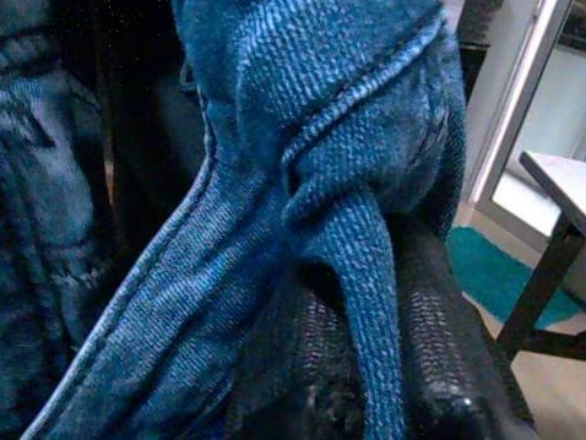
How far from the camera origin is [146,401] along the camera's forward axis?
10.0cm

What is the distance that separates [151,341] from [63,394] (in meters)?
0.018

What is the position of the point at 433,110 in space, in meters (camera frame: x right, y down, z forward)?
(0.021, -0.017, 0.074)

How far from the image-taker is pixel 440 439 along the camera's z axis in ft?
0.179

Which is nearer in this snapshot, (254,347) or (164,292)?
(254,347)

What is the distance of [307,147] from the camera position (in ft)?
0.215

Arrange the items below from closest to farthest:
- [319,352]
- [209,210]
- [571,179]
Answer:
[319,352] → [209,210] → [571,179]

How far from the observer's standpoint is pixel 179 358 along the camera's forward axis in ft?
0.326

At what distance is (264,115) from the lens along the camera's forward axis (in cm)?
6.8

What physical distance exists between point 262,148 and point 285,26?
0.060ft

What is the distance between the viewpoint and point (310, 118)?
65mm

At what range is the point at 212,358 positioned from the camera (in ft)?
0.332

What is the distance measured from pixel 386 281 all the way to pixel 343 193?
0.50 inches

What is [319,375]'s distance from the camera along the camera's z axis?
57mm

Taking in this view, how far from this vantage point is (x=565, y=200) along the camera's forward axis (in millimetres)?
541

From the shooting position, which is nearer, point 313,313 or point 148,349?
point 313,313

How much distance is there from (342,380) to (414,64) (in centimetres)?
4.4

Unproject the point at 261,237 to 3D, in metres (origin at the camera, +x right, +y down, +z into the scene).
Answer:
(-0.006, 0.003, 0.095)

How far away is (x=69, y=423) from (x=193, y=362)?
2.4cm

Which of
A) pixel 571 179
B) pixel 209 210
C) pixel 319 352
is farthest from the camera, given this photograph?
pixel 571 179

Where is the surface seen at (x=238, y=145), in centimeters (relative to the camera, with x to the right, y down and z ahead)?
(-0.9, -1.3, 8.5)

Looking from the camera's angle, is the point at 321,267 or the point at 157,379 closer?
the point at 321,267
